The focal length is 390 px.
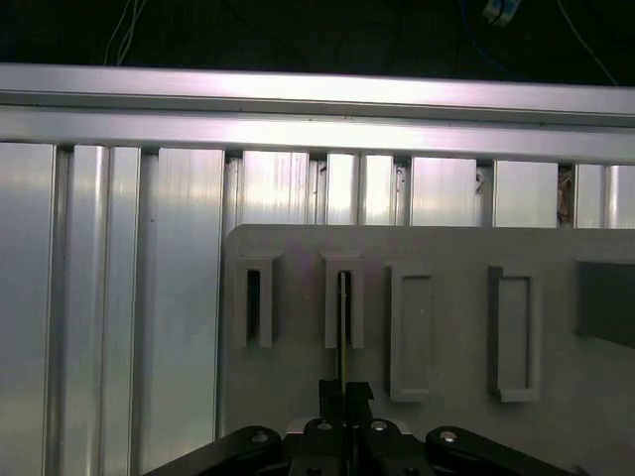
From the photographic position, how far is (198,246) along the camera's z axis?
0.185 metres

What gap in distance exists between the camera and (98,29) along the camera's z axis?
3.339 ft

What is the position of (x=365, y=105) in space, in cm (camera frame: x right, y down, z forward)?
(2.4, -6.6, 18.6)

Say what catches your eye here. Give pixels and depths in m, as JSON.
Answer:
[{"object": "grey plate", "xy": [461, 372], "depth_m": 0.178}, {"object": "ribbed aluminium table", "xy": [150, 297], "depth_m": 0.186}, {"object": "ram stick", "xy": [342, 308], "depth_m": 0.159}]

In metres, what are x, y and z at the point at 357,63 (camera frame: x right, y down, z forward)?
(0.109, -0.467, 1.016)

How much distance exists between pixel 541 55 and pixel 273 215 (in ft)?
3.771

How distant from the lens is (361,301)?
0.156 meters

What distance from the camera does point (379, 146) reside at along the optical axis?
187 millimetres

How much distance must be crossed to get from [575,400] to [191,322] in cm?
18.1

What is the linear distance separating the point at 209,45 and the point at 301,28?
0.241 m

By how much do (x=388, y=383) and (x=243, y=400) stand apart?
2.61 inches

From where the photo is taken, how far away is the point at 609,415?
0.587 feet

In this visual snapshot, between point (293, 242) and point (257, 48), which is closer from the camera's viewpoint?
point (293, 242)

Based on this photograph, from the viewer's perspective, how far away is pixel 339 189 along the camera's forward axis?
0.612ft

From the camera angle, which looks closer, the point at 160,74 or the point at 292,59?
the point at 160,74

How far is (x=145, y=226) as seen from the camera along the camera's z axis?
0.187 metres

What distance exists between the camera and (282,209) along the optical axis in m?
0.186

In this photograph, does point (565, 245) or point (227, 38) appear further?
point (227, 38)
